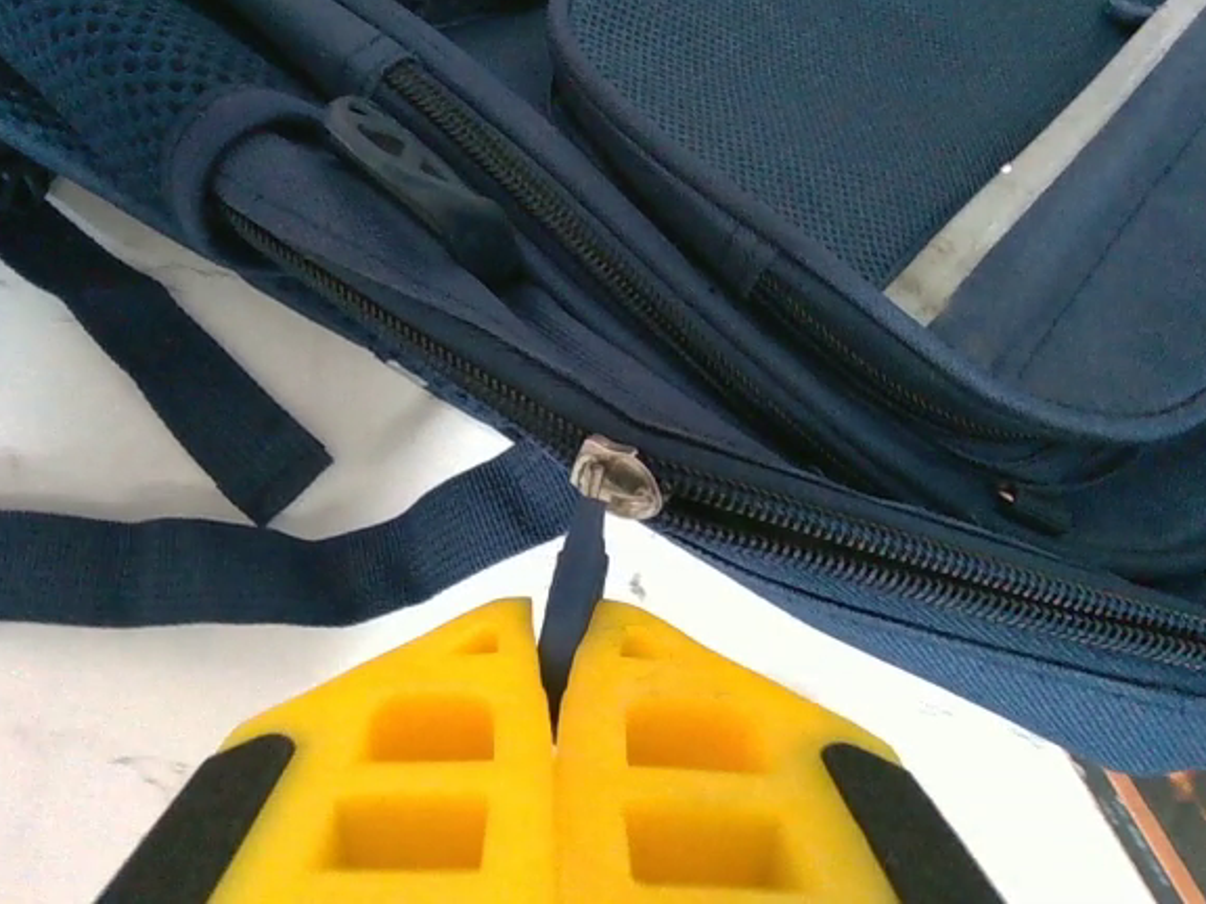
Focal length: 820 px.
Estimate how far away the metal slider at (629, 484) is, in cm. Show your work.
Actual size ≈ 1.4 cm
Endpoints: (575, 457), (665, 502)
Apparent size = √((665 - 575)² + (502 - 457)²) = 101 px
Depth = focal length × actual size / apparent size = 820 × 1.4 / 101 = 11.4 cm
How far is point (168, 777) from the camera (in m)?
0.18
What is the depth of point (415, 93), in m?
0.15
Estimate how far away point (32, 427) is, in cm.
19.1
